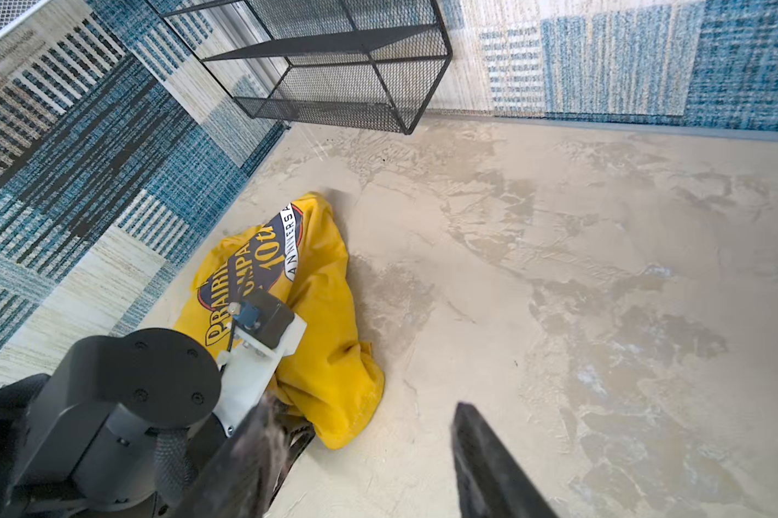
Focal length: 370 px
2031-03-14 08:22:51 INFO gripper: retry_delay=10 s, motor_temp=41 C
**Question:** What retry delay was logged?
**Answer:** 10 s

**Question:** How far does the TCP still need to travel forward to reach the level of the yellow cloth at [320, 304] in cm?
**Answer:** 22.8

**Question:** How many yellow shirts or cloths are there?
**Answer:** There is one yellow cloth.

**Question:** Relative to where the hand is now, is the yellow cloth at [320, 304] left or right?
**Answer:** left

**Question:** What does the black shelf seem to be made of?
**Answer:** It seems to be made of black metal mesh.

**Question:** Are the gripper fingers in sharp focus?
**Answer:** No, the dark fingers at the bottom edge look blurry.

